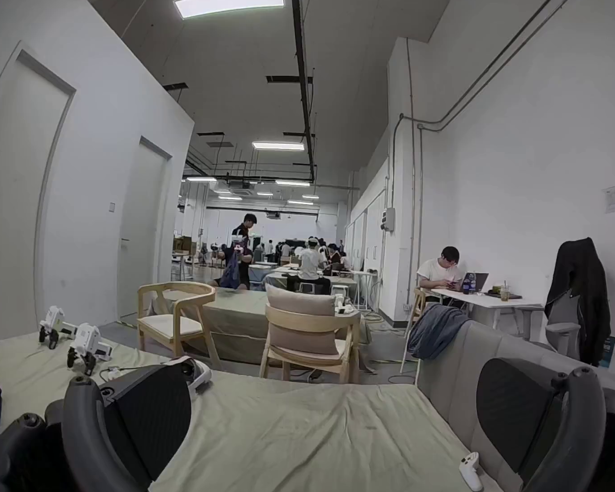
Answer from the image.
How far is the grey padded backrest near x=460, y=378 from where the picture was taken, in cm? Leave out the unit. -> 63
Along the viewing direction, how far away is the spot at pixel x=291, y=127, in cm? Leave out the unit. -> 801
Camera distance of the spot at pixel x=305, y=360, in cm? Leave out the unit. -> 138
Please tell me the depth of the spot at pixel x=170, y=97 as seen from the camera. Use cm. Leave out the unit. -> 299
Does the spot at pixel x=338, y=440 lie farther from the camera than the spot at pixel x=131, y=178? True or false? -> false
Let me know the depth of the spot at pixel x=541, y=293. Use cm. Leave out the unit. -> 142
